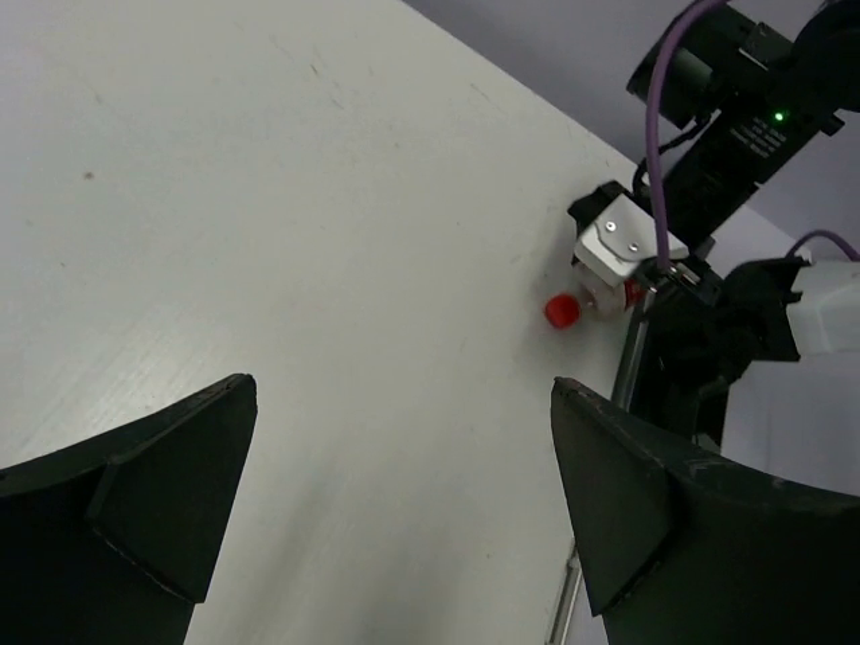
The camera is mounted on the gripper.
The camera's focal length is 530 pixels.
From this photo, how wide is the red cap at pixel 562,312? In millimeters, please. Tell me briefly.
The span of the red cap at pixel 562,312 from edge to edge is 34 millimeters.
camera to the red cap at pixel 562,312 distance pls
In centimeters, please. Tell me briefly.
The red cap at pixel 562,312 appears at a camera distance of 49.8 centimeters.
